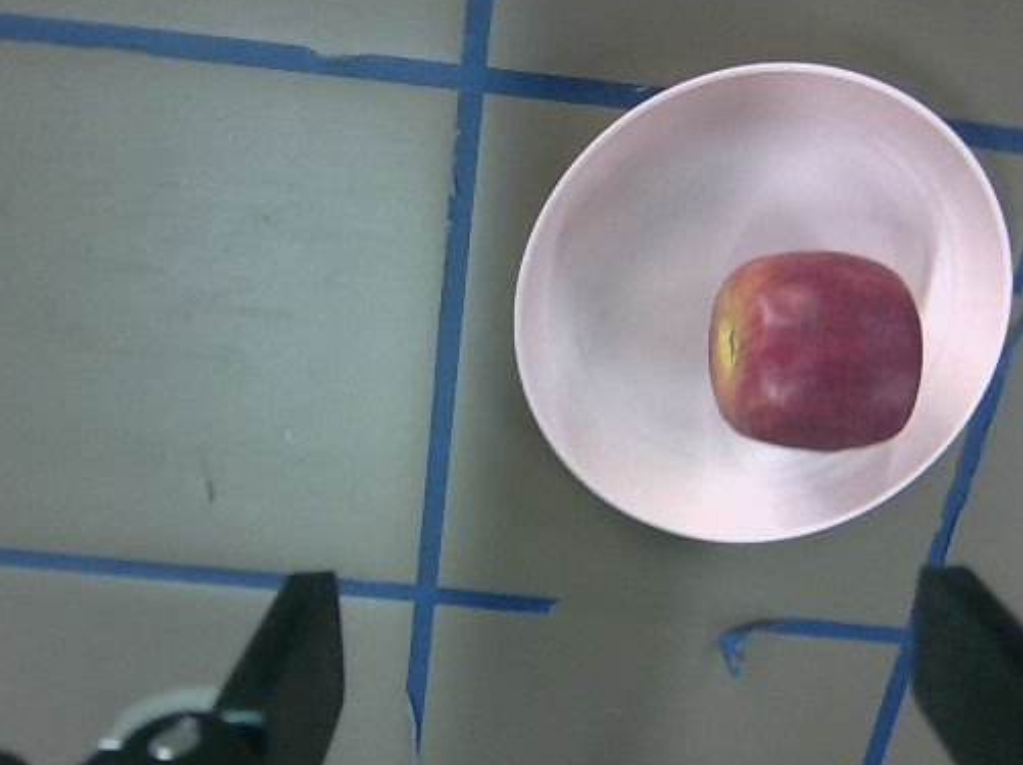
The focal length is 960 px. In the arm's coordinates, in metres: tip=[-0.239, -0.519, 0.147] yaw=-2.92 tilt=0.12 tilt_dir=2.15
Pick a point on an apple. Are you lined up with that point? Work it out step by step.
Apple: at (817, 347)
Where the gripper would land: (572, 276)
Gap right in the picture ≈ 0.080 m
Gap up in the picture ≈ -0.012 m
Picture right, in the arm's axes = (cos(yaw), sin(yaw)) = (cos(-2.92), sin(-2.92)) = (-0.976, -0.220)
Picture up, in the arm's axes = (-sin(yaw), cos(yaw)) = (0.220, -0.976)
Move = gap right × picture right + gap up × picture up = 0.080 × (-0.976, -0.220) + (-0.012) × (0.220, -0.976) = (-0.081, -0.006) m
Target = tip + move = (-0.239, -0.519) + (-0.081, -0.006) = (-0.320, -0.525) m
Length of the move = √((-0.081)² + (-0.006)²) = 0.081 m
Lined up (within 0.02 m)? 0.081 ≥ 0.02, so no
